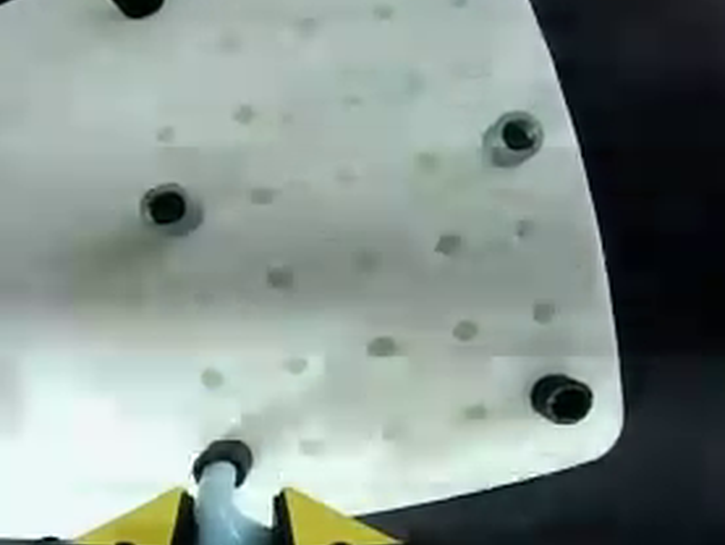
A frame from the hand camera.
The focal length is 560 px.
[request] For the spot at pixel (187, 250) and the spot at pixel (168, 522), which is farther from the camera?
a: the spot at pixel (187, 250) b: the spot at pixel (168, 522)
[reply] a
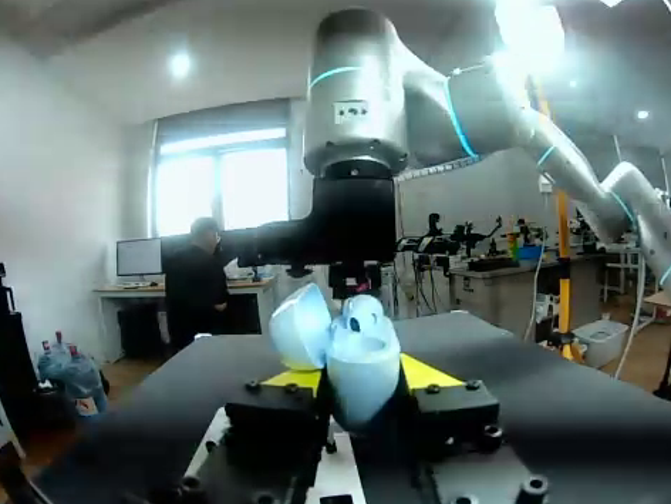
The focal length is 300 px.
[request] For the spot at pixel (195, 276) and the case @ (351, 349), which is farther from the camera?
a: the case @ (351, 349) b: the spot at pixel (195, 276)
[reply] b
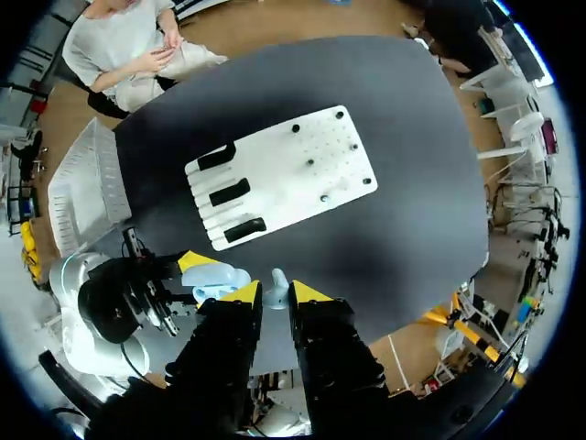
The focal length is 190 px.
[request] For the spot at pixel (421, 117) and the spot at pixel (159, 259), which is farther from the camera?
a: the spot at pixel (421, 117) b: the spot at pixel (159, 259)
[reply] a
